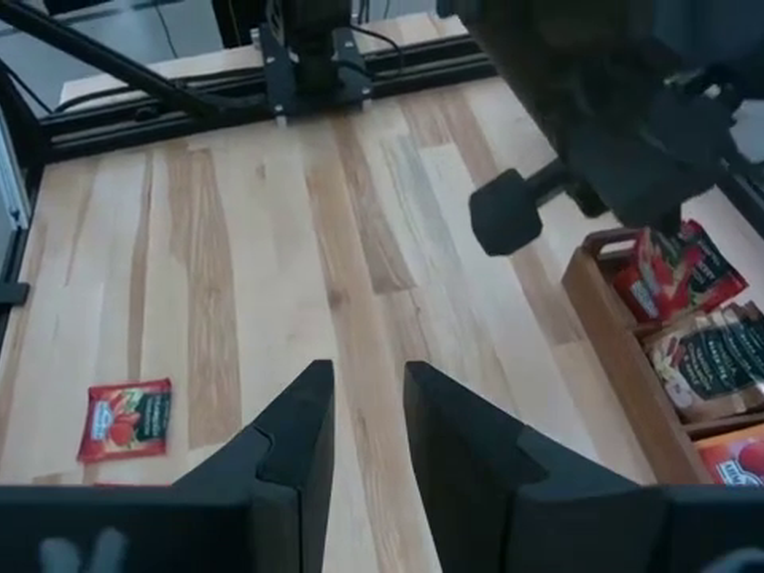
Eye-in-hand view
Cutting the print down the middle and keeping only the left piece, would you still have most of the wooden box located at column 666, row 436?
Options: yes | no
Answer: no
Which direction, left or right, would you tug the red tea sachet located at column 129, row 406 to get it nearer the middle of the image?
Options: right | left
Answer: right
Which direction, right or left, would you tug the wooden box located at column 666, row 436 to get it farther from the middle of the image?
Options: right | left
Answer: right
